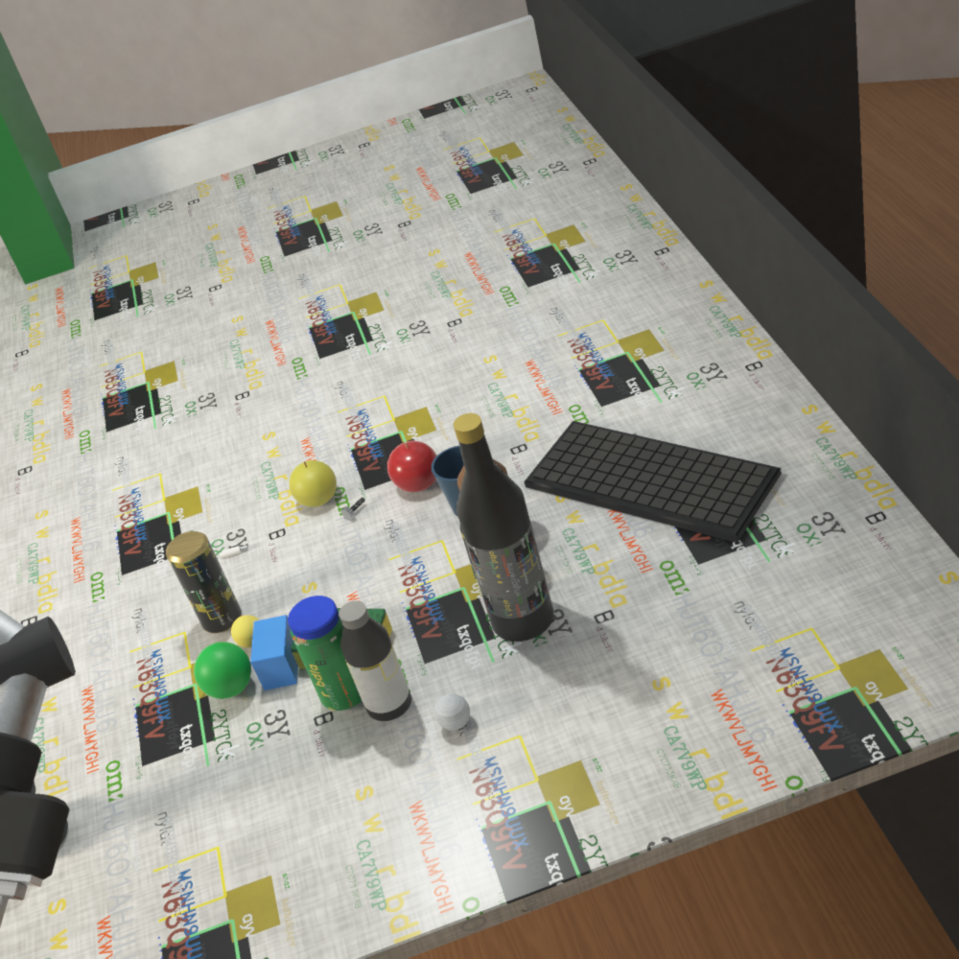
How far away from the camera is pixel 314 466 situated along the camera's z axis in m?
1.845

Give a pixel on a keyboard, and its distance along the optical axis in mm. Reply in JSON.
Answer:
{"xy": [655, 479], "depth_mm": 1742}

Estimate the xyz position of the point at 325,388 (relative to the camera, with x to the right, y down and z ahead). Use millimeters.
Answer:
(-231, -136, 2078)

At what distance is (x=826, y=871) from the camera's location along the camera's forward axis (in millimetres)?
2223

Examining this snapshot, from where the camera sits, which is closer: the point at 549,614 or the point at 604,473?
the point at 549,614

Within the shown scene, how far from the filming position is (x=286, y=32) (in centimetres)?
459.1

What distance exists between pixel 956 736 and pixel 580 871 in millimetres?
402

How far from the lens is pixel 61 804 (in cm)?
109.1

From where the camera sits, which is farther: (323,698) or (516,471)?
(516,471)

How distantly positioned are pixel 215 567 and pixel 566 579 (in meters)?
0.424

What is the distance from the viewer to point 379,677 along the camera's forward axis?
151.5 centimetres

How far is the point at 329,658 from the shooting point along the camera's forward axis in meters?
1.524

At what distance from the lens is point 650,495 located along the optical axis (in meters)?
1.725

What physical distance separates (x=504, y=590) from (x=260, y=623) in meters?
0.308

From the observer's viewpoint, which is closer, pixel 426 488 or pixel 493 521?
pixel 493 521

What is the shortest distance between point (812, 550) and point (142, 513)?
92.4 centimetres

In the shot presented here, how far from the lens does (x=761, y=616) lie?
1558 millimetres

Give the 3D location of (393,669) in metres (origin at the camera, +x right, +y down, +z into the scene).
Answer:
(-0.095, 0.210, 1.525)

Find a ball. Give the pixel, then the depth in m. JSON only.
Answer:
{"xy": [244, 630], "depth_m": 1.670}
